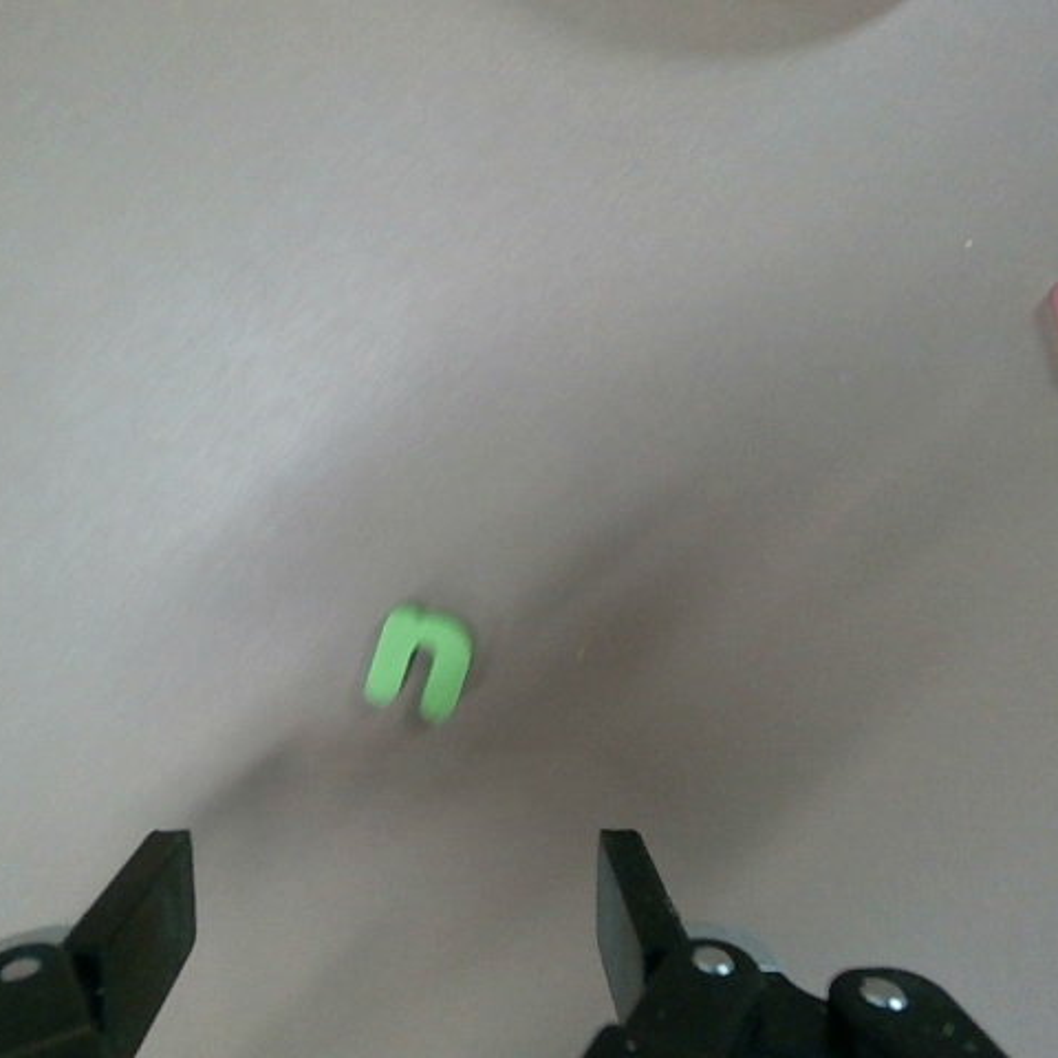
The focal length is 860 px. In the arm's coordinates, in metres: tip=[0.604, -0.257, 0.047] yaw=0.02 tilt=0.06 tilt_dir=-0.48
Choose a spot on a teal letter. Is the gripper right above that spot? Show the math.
Teal letter: at (415, 629)
Going straight down, the gripper lands at: (397, 754)
Error right in the image ≈ 0.006 m
Error up in the image ≈ 0.034 m
Image right, in the arm's axes = (cos(yaw), sin(yaw)) = (cos(0.02), sin(0.02)) = (1.000, 0.020)
Image up, in the arm's axes = (-sin(yaw), cos(yaw)) = (-0.020, 1.000)
Move = error right · image right + error up · image up = 0.006 · (1.000, 0.020) + 0.034 · (-0.020, 1.000) = (0.005, 0.034) m
Goal = tip + move = (0.604, -0.257) + (0.005, 0.034) = (0.609, -0.223) m
Length of the move = √(0.005² + 0.034²) = 0.034 m
Lined up (within 0.02 m)? 0.034 ≥ 0.02, so no
